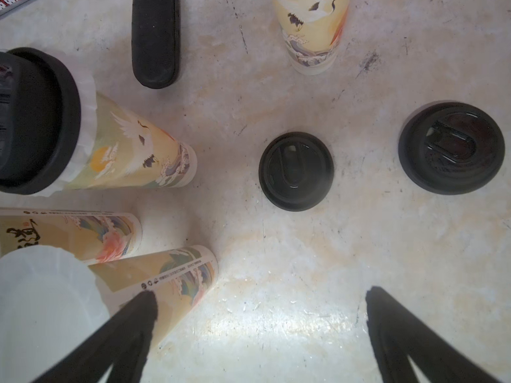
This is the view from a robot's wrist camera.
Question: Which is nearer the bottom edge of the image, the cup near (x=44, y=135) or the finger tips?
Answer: The finger tips.

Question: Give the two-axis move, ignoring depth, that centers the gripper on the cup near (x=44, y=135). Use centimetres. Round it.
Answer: 13 to the left; 5 up

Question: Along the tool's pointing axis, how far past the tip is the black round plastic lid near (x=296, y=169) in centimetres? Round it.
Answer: 18

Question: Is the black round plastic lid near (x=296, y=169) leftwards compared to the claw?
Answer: No.

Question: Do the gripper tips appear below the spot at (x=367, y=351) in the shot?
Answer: No.

